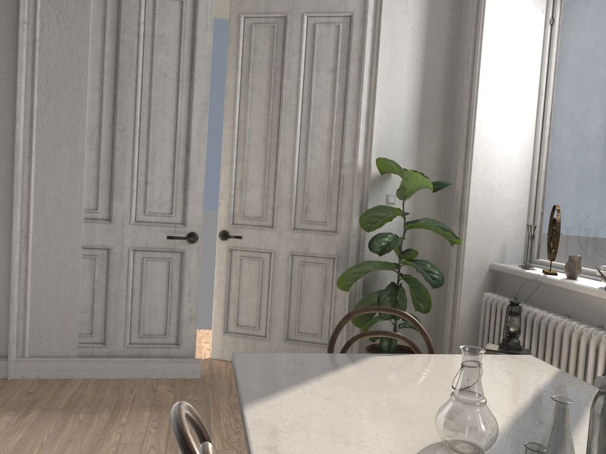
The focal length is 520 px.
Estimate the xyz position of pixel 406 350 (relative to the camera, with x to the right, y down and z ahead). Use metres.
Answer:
(0.74, 0.85, 3.74)

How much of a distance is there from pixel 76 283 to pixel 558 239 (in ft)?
10.0

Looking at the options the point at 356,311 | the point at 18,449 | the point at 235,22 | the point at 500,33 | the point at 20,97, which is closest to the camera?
the point at 356,311

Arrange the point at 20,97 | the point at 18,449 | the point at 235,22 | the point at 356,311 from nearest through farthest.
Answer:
the point at 356,311
the point at 18,449
the point at 20,97
the point at 235,22

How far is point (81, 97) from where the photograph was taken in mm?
3449

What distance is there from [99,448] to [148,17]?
106 inches

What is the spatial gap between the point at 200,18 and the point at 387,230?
1995 millimetres

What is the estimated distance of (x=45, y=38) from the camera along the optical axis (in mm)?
3383

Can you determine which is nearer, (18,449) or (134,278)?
(18,449)

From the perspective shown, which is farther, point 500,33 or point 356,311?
point 500,33

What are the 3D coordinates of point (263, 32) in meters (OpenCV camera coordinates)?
(-0.30, -1.51, 3.96)

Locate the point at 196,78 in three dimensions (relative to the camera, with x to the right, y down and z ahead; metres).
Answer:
(-0.73, -1.05, 3.59)

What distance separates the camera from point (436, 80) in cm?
390

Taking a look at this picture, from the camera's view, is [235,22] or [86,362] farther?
[235,22]

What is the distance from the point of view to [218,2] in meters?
4.17

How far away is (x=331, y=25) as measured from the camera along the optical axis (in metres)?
3.85

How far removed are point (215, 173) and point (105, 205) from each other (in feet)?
136

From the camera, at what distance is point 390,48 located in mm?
3818

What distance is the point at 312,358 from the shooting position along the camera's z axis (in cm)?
172

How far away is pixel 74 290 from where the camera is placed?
3.52 meters

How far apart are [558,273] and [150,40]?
3.07m

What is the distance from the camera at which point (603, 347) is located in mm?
2481

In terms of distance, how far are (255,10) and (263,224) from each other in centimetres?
161
